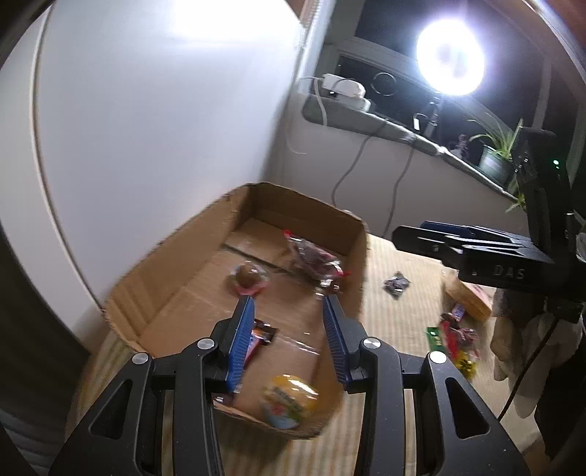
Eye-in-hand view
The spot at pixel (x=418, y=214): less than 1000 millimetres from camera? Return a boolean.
True
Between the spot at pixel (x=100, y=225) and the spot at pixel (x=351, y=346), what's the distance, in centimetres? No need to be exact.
19 centimetres.
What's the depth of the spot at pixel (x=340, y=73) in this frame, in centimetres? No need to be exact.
104 centimetres.
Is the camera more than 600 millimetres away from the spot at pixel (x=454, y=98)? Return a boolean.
True
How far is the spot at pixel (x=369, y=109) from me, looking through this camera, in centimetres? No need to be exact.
55 centimetres.
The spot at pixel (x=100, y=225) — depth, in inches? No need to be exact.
5 inches.
